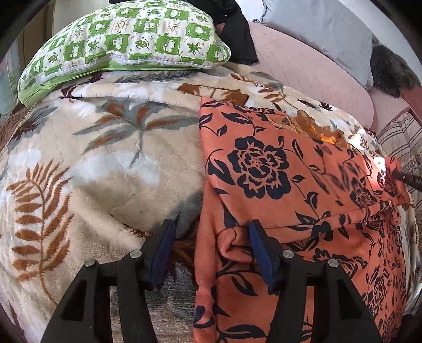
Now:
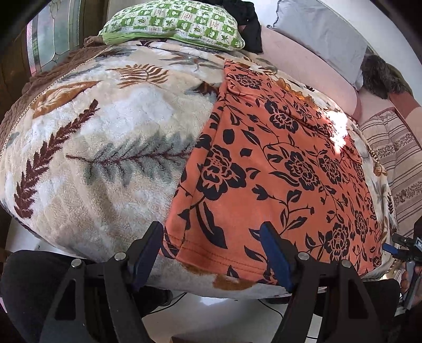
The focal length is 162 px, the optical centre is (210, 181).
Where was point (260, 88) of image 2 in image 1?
[289, 180]
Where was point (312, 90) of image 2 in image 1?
[329, 108]
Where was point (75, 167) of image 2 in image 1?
out of view
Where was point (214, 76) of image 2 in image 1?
[179, 167]
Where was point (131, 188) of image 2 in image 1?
out of view
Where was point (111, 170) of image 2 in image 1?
out of view
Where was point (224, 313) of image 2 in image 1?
out of view
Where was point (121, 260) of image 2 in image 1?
on the gripper
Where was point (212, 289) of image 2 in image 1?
out of view
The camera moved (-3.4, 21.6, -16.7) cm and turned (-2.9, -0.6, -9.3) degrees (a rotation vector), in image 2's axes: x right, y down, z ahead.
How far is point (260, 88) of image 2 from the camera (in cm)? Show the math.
Match in image 1: (289, 180)
Lens distortion: too large to triangulate
Depth by eye ~ 31.3 cm
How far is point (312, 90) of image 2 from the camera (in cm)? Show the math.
Match in image 1: (329, 108)
Lens distortion: too large to triangulate
Depth by eye ~ 52.7 cm
